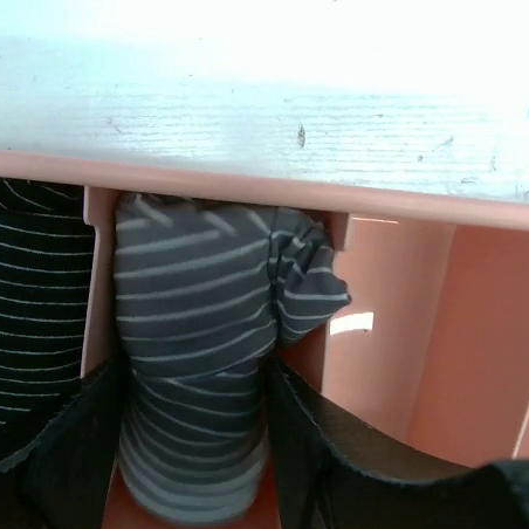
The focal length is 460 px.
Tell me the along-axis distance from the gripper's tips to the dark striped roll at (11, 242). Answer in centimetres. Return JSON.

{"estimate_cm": 1.6}

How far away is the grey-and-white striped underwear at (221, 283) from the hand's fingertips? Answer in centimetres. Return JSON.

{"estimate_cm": 3.8}

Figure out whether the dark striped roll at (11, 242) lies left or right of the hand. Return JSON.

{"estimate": "left"}

